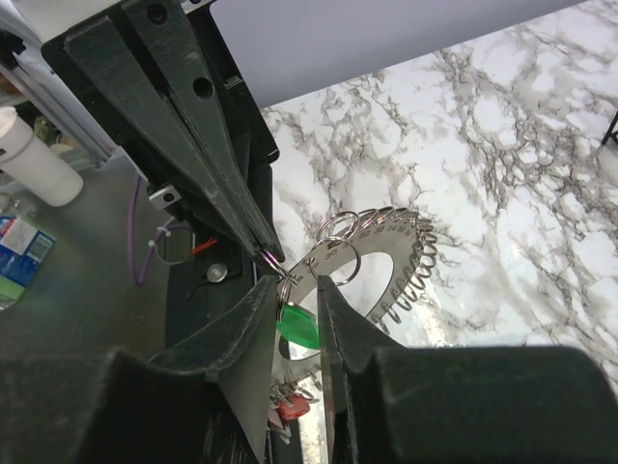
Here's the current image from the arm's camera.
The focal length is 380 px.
What's the fingertip-to-target distance if the target is the green key? Something like 2.2 cm.
